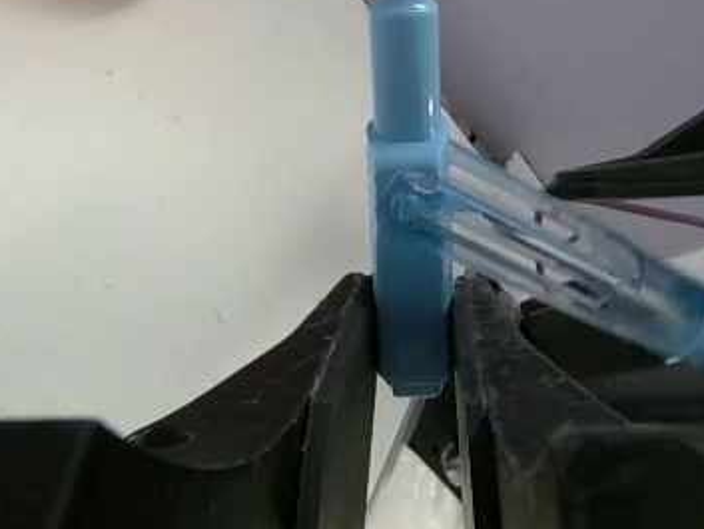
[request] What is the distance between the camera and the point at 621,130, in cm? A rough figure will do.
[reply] 74 centimeters
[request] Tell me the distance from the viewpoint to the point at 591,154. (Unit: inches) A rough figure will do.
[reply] 30 inches
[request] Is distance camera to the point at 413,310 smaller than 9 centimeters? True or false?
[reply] False
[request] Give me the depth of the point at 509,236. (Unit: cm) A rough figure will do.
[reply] 13 centimeters
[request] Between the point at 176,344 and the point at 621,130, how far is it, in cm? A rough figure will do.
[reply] 51 centimeters
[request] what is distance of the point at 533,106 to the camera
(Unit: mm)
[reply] 762 millimeters
